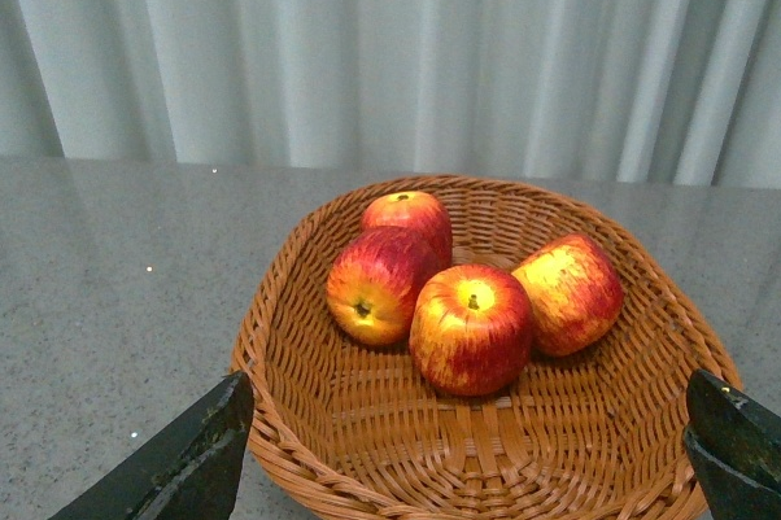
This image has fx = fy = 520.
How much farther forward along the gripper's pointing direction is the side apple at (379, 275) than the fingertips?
About 18.0 cm.

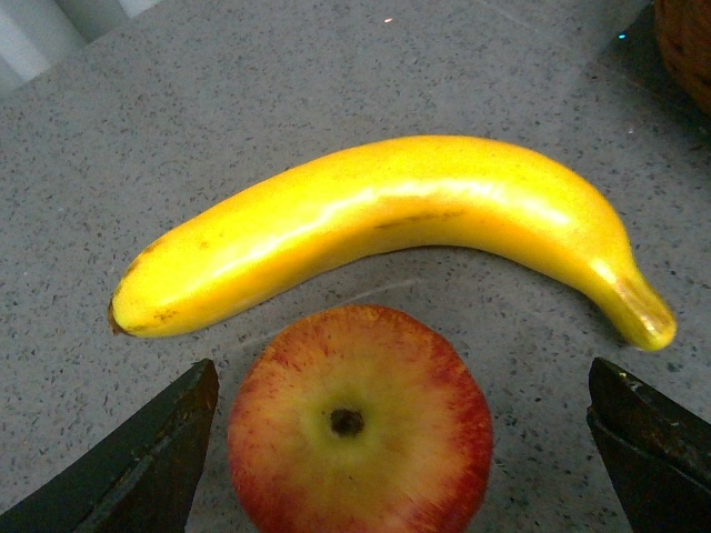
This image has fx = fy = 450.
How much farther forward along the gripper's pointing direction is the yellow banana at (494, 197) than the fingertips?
About 6.1 cm.

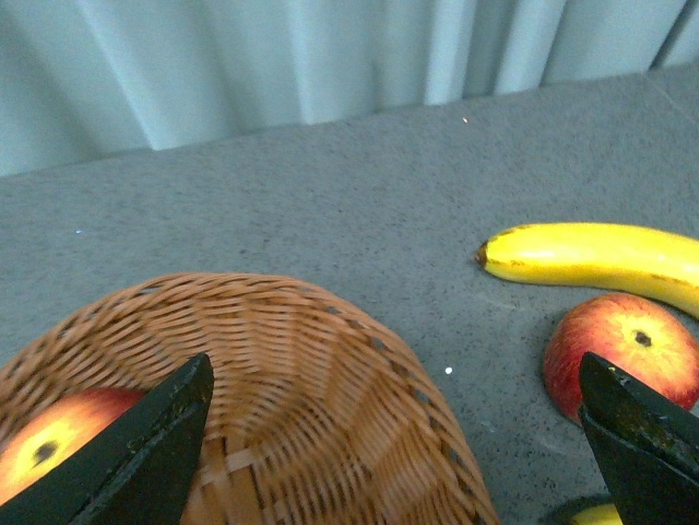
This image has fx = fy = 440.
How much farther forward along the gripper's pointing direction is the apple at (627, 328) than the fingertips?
About 9.0 cm.

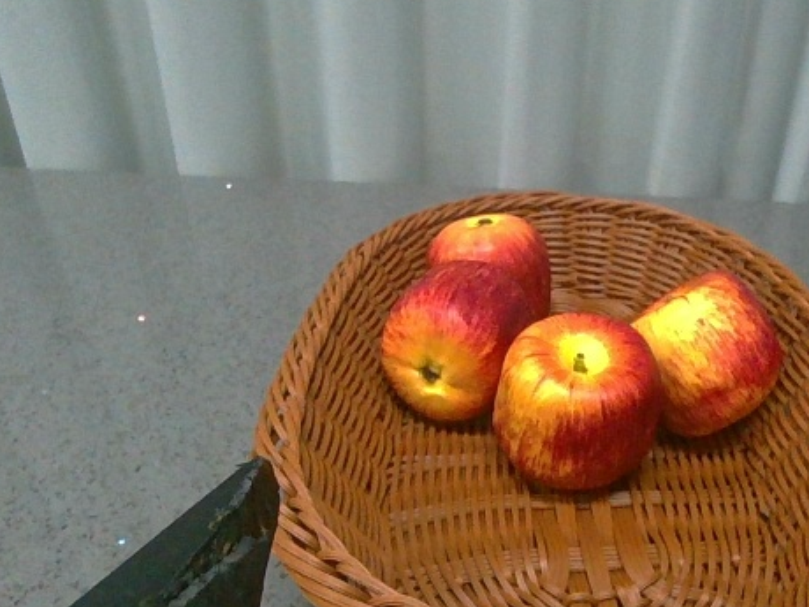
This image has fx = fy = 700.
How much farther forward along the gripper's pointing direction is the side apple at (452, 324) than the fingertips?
About 18.2 cm.

